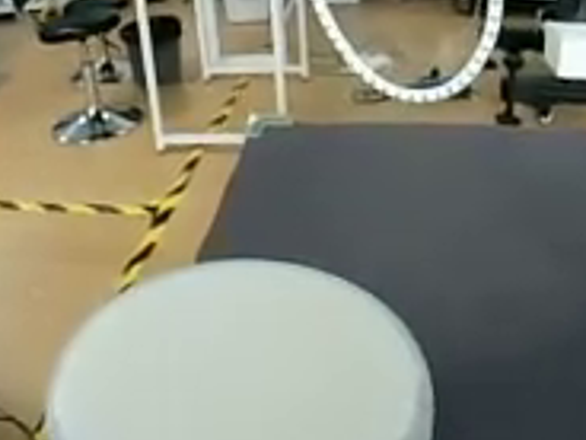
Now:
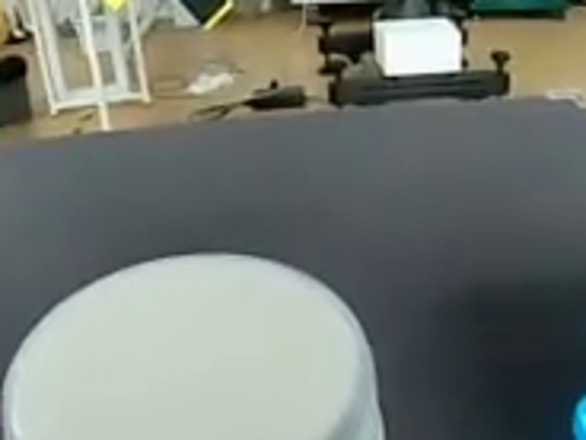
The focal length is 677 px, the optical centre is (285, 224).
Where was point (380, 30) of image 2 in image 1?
[553, 30]
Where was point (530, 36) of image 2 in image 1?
out of view
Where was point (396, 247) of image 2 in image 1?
out of view
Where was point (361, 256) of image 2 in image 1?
out of view
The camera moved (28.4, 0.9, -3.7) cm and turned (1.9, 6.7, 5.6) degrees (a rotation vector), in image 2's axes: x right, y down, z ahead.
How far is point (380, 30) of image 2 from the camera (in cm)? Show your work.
Match in image 1: (553, 30)
Lens distortion: too large to triangulate
Depth by eye ≈ 236.1 cm
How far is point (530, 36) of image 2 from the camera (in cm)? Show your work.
Match in image 1: out of view, so can't triangulate
Depth by eye ≈ 319.2 cm
